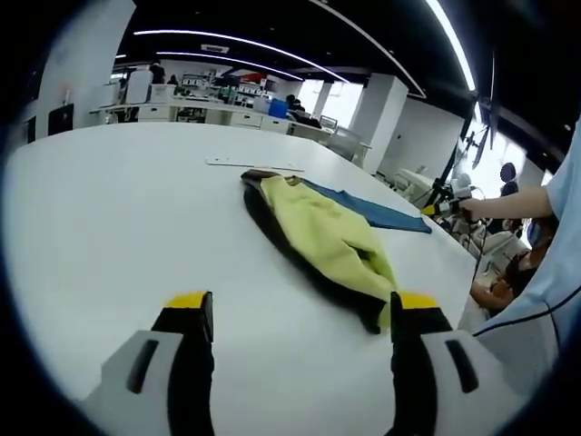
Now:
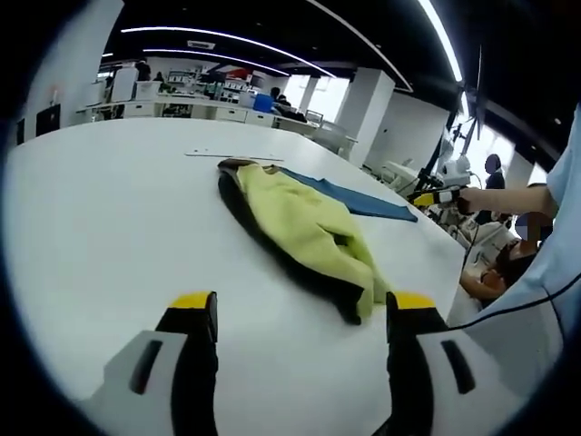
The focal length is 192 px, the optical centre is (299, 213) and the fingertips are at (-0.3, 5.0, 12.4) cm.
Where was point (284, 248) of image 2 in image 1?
[313, 264]
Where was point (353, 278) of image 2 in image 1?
[377, 293]
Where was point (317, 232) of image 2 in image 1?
[343, 249]
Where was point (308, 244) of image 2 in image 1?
[335, 260]
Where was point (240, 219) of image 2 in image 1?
[267, 233]
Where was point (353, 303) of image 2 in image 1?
[376, 315]
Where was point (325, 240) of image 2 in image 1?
[350, 255]
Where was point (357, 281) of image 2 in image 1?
[380, 295]
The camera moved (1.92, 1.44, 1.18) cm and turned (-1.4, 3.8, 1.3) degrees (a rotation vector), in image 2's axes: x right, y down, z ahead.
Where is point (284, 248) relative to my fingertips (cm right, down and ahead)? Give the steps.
Same point in image 1: (313, 264)
Lens distortion: small
Corrected for the turn = (313, 264) rotated by (1.4, -3.8, -1.3) degrees = (301, 259)
Parallax in x = 301 - 284 = 17 px
Pixels from centre = 301 - 299 = 2 px
Depth = (focal length * move right - pixels from centre * move ahead) / parallax = (192 * 1.92 - 2 * 1.18) / 17 = (368.64 - 2.36) / 17 = 366.28 / 17 = 21.5 cm
Right of the camera = (x - centre x) * depth / focal length = (284 - 299) * 21.5 / 192 = -1.7 cm
Down from the camera = (y - centre y) * depth / focal length = (248 - 213) * 21.5 / 192 = 3.9 cm
From the fingertips = (right, down, depth) - fingertips = (-1.7, 3.9, 21.5) - (-0.3, 5.0, 12.4) = (-1.4, -1.1, 9.1) cm
If I closed now, would that point be between the fingertips? no
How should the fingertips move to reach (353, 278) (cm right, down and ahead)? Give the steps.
Same point in image 1: (377, 293)
Lens distortion: too large to triangulate
Depth by eye ~ 17.3 cm
Right of the camera ~ 5.3 cm
Down from the camera ~ 6.3 cm
From the fingertips = (right, down, depth) - fingertips = (5.3, 6.3, 17.3) - (-0.3, 5.0, 12.4) = (5.6, 1.3, 4.9) cm
If I closed now, would that point be between the fingertips? no
